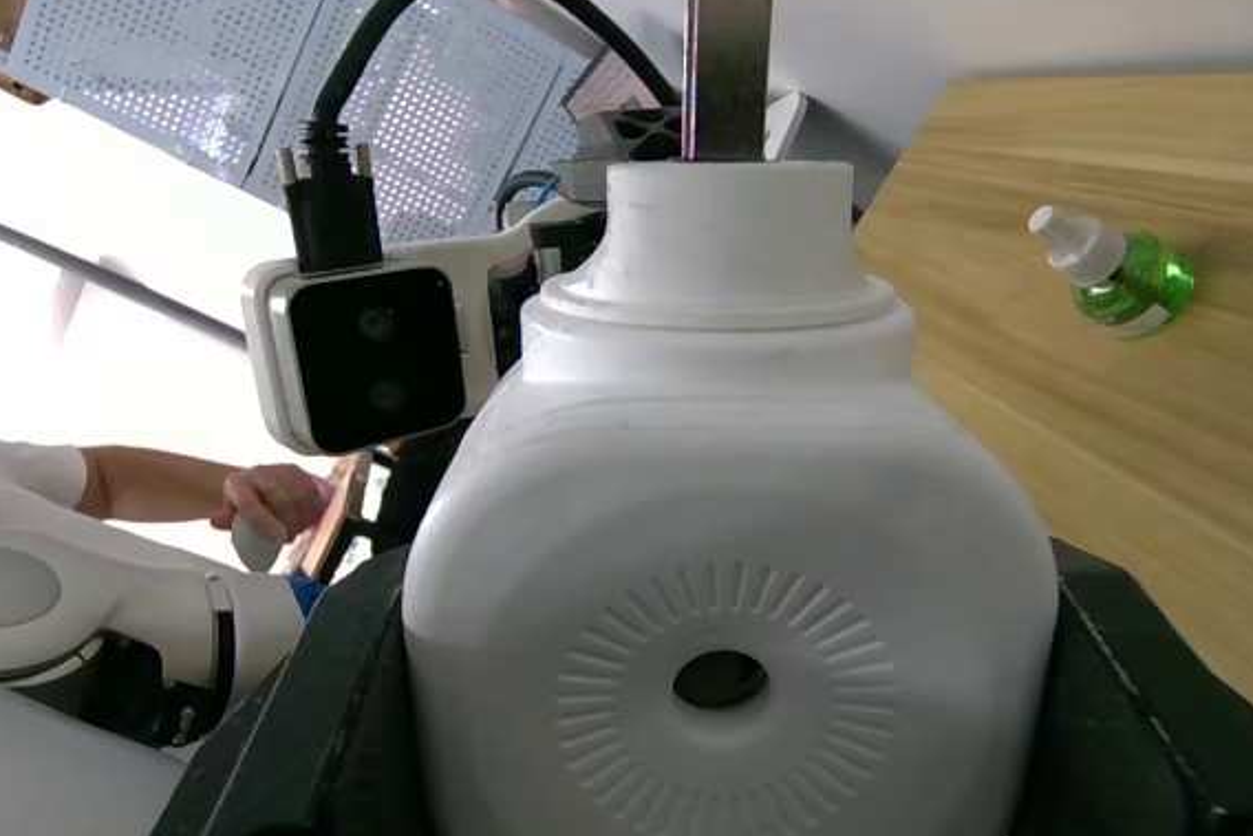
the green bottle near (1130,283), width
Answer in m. approximately 0.038 meters
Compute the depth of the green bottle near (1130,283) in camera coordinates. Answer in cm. approximately 37.8 centimeters
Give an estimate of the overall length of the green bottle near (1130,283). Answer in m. approximately 0.077 meters
